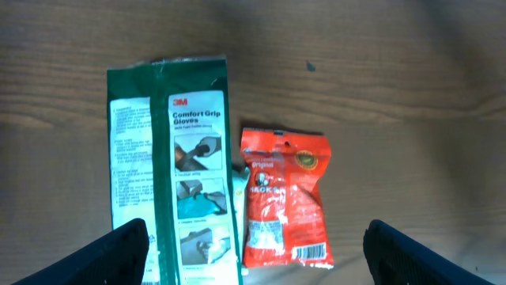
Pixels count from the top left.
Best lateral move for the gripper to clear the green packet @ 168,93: right.
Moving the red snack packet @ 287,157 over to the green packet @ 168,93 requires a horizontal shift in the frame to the left.
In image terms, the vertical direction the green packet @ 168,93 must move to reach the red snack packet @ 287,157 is down.
